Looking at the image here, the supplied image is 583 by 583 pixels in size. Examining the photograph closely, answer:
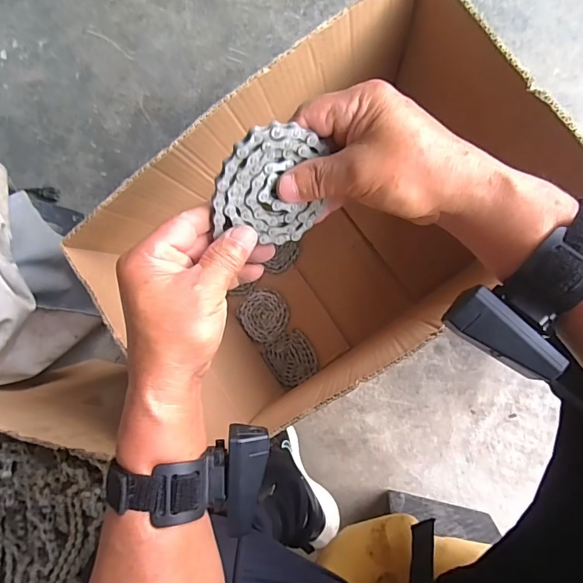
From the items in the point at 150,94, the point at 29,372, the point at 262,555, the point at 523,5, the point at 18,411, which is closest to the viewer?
the point at 262,555

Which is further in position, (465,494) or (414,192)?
(465,494)

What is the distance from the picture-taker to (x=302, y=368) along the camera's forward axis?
76.7cm

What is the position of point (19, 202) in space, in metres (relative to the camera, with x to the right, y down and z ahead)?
(-0.384, -0.126, 0.593)

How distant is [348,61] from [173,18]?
54.7 centimetres

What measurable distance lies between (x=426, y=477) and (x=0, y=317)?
0.711 meters

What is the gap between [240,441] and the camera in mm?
289

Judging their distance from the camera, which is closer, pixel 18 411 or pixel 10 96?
pixel 18 411

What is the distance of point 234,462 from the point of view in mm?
287

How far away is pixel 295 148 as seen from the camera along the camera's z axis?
0.885 feet

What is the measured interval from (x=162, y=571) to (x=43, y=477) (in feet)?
0.987

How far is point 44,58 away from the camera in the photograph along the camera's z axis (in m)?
0.871

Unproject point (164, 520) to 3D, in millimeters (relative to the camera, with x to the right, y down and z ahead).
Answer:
(-77, 138, 253)

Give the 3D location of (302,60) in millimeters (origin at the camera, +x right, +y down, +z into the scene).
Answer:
(11, -229, 416)

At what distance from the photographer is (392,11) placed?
426mm

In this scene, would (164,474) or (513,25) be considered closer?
(164,474)

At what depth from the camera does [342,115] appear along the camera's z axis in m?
0.257

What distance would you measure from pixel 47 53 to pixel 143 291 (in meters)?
0.888

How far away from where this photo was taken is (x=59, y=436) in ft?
1.473

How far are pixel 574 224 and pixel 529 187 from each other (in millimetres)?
31

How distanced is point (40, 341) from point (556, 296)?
642 mm

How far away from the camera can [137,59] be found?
84.5 cm

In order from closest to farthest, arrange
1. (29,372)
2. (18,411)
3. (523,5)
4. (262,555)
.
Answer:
(262,555) < (18,411) < (29,372) < (523,5)
